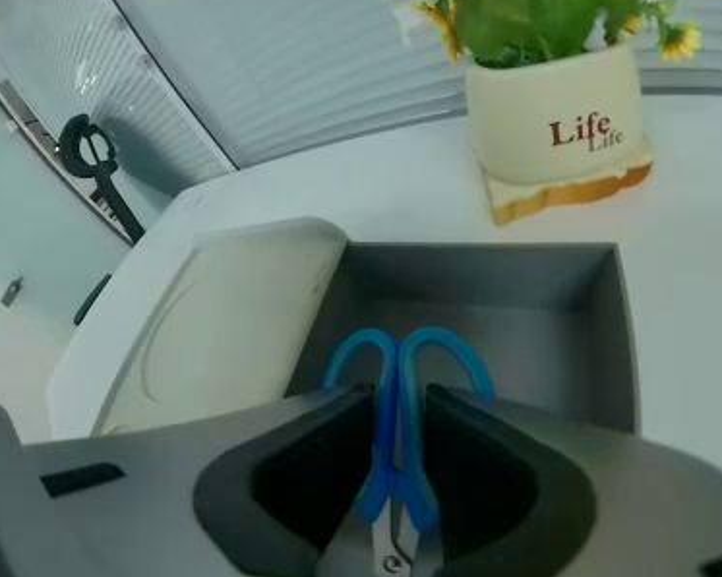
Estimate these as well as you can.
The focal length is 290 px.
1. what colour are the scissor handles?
bright blue
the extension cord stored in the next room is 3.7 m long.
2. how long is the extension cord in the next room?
3.7 m
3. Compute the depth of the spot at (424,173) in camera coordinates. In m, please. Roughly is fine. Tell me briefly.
I'd estimate 0.27 m.
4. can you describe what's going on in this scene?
a gripper with dark fingers is holding a pair of scissors above an open grey box on a white table. a cream pot with a green plant and yellow flowers sits behind the box, and there's a pale flat piece to its left. slatted blinds or panels run along the background.
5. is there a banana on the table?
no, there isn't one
